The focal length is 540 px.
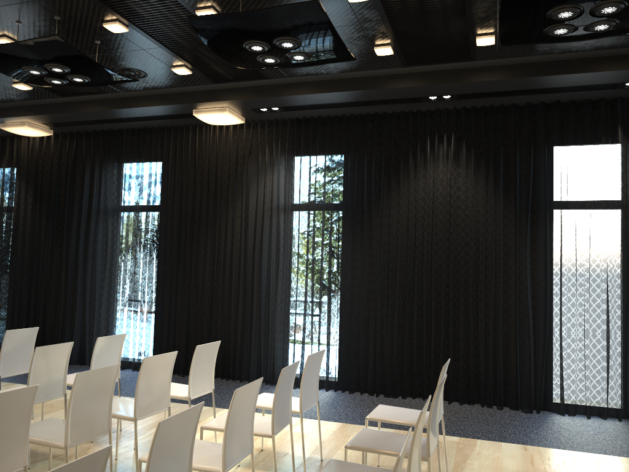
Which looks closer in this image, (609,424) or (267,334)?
(609,424)

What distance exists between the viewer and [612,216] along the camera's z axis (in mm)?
5918

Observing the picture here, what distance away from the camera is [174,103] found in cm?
684

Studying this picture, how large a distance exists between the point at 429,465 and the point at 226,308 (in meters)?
4.56

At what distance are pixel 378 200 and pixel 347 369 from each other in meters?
2.12

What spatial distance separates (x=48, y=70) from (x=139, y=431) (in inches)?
134

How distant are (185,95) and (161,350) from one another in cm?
344

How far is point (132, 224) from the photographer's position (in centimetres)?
773

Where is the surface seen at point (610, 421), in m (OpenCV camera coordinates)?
(3.13, 1.96, 5.75)

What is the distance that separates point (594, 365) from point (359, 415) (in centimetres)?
261

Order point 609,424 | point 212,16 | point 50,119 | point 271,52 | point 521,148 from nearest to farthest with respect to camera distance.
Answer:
1. point 212,16
2. point 271,52
3. point 609,424
4. point 521,148
5. point 50,119

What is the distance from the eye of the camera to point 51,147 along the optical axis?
831cm

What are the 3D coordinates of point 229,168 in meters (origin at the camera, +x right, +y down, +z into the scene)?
(-1.14, -0.90, 7.33)

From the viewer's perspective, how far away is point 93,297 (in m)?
7.86

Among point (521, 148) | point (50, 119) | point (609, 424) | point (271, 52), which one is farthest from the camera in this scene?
point (50, 119)

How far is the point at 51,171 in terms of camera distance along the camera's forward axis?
8267mm

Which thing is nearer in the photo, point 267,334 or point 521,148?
point 521,148

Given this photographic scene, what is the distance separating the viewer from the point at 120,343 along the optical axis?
16.2ft

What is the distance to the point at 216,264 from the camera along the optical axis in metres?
7.27

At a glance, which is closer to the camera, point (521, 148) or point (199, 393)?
point (199, 393)

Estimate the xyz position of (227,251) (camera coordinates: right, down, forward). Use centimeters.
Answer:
(-115, 20, 724)

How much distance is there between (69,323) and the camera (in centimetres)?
804

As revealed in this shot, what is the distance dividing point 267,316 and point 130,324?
2.11 meters
